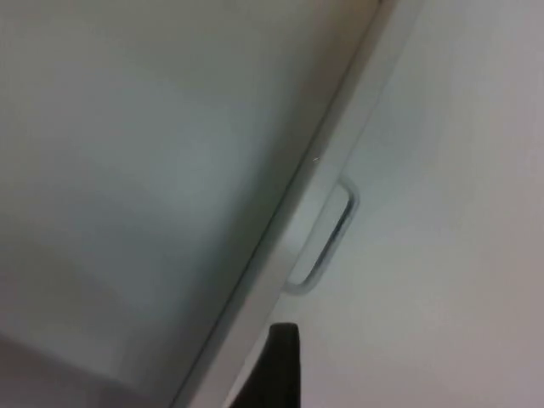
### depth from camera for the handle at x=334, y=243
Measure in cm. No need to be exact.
30

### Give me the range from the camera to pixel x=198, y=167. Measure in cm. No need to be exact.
30

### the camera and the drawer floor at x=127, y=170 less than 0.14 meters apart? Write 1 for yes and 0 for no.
0

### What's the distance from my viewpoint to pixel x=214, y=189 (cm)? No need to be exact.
30

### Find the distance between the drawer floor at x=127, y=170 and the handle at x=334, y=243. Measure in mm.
124

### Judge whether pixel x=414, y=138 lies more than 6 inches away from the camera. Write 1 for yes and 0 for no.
1

